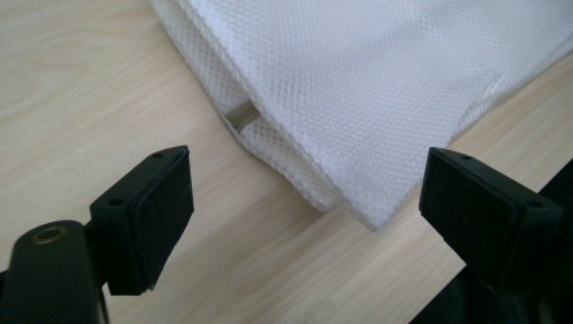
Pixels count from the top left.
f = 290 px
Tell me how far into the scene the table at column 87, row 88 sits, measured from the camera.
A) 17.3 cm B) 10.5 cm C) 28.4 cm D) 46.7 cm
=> A)
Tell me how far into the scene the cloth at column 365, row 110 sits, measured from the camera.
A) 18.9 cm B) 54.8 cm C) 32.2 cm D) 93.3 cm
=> A)
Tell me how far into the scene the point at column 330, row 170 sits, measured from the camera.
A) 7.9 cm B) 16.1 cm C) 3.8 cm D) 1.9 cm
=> B)
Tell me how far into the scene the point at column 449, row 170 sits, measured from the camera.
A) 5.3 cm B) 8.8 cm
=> B)
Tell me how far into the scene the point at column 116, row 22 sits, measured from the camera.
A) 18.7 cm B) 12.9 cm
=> A)
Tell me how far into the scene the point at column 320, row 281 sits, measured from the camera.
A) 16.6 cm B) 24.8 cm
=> A)
